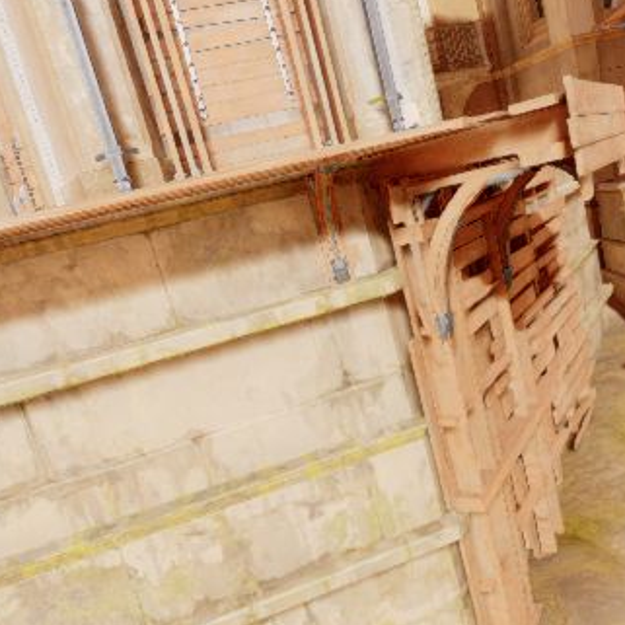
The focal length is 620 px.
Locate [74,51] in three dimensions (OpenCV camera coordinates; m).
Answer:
(-2.04, -2.29, 5.89)

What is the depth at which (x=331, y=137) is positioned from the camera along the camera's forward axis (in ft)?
21.8

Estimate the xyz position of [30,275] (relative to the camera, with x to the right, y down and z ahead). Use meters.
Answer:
(-1.88, -0.24, 4.55)

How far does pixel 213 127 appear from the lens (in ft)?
22.1

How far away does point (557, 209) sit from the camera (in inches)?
336

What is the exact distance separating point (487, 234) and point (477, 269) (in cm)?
36

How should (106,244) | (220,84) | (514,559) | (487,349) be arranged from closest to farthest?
(106,244), (514,559), (487,349), (220,84)

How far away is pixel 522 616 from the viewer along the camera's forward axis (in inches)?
225

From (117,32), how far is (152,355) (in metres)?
3.47

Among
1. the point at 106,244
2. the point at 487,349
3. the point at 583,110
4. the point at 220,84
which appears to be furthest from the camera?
the point at 220,84

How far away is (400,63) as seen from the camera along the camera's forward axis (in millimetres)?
6670

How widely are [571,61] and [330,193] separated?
13442 mm

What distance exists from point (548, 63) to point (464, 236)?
13.1 metres

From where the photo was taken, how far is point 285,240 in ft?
15.7

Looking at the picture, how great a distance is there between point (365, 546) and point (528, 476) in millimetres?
2425

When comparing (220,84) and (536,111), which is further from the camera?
(220,84)

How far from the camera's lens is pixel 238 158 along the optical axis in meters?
6.75

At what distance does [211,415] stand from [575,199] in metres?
8.54

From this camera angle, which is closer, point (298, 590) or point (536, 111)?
point (536, 111)

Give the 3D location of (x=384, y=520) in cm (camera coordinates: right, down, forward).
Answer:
(63, 175, 513)

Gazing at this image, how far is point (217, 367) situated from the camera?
483cm

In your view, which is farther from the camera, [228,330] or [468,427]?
[468,427]

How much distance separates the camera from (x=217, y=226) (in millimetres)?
4706
